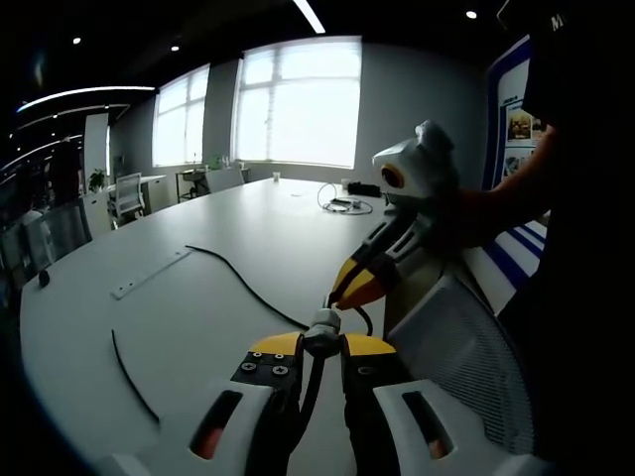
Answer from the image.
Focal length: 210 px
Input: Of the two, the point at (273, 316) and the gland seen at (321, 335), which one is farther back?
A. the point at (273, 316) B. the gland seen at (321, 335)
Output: A.
